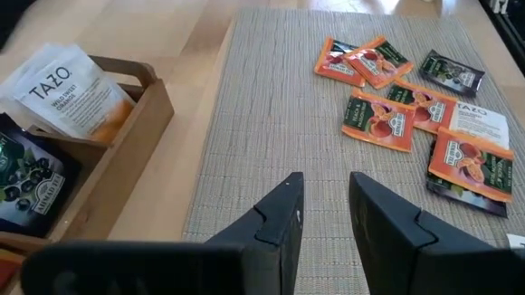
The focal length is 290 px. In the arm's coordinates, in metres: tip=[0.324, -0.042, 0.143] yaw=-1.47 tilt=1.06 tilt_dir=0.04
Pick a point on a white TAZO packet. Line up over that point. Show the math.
White TAZO packet: at (59, 90)
Going straight down, the gripper lands at: (286, 283)
Offset right in the picture ≈ -0.187 m
Offset up in the picture ≈ 0.119 m
Picture right, in the arm's axes = (cos(yaw), sin(yaw)) = (cos(-1.47), sin(-1.47)) = (0.101, -0.995)
Picture up, in the arm's axes = (-sin(yaw), cos(yaw)) = (0.995, 0.101)
Move = offset right × picture right + offset up × picture up = -0.187 × (0.101, -0.995) + 0.119 × (0.995, 0.101) = (0.100, 0.198) m
New position = tip + move = (0.324, -0.042) + (0.100, 0.198) = (0.424, 0.156) m
Length of the move = √(0.100² + 0.198²) = 0.222 m
Lined up before moving (within 0.02 m)? 0.222 ≥ 0.02, so no
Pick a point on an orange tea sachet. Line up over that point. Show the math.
Orange tea sachet: at (378, 118)
Going straight down, the gripper lands at: (286, 283)
Offset right in the picture ≈ 0.097 m
Offset up in the picture ≈ 0.163 m
Picture right, in the arm's axes = (cos(yaw), sin(yaw)) = (cos(-1.47), sin(-1.47)) = (0.101, -0.995)
Picture up, in the arm's axes = (-sin(yaw), cos(yaw)) = (0.995, 0.101)
Move = offset right × picture right + offset up × picture up = 0.097 × (0.101, -0.995) + 0.163 × (0.995, 0.101) = (0.172, -0.080) m
New position = tip + move = (0.324, -0.042) + (0.172, -0.080) = (0.496, -0.122) m
Length of the move = √(0.172² + (-0.080)²) = 0.190 m
Lined up before moving (within 0.02 m)? 0.190 ≥ 0.02, so no
